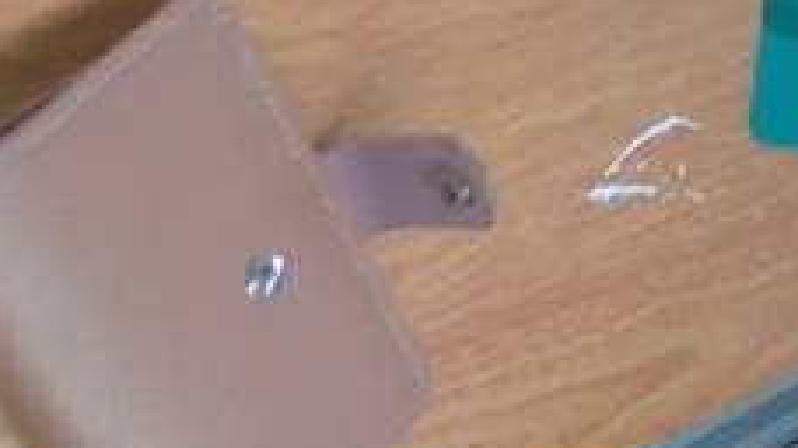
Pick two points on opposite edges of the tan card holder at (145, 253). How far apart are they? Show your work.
Physical size ≈ 9.5 cm
Edge pixels: (30, 432), (451, 141)
Size in pixels = √((451 - 30)² + (432 - 141)²) = 512 px
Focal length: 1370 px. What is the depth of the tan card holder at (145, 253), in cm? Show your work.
Depth = focal length × physical size / size in pixels = 1370 × 9.5 / 512 = 25.4 cm
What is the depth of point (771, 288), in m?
0.402
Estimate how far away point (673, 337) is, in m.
0.375
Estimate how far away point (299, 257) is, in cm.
27.2
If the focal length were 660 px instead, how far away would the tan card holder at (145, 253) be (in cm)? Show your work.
Depth = focal length × physical size / size in pixels = 660 × 9.5 / 512 = 12.2 cm
